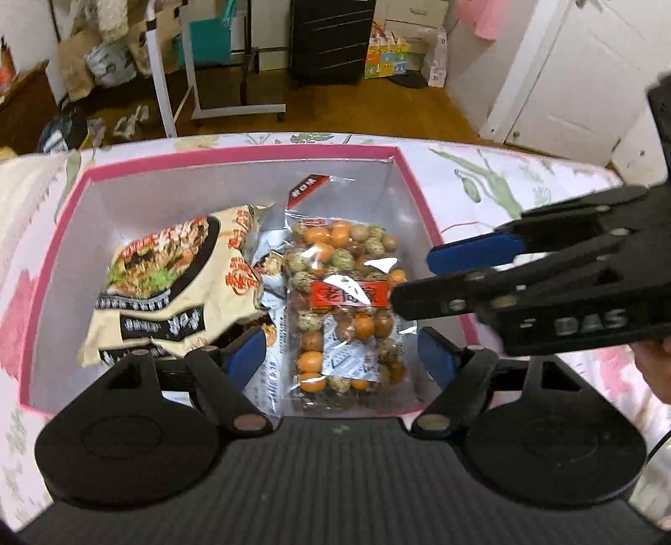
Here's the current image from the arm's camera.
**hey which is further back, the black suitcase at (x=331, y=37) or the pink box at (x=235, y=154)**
black suitcase

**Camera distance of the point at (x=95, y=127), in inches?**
37.3

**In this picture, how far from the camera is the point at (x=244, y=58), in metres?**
1.144

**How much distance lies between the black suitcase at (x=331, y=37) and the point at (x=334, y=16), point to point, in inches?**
4.5

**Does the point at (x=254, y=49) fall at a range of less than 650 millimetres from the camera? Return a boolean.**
false

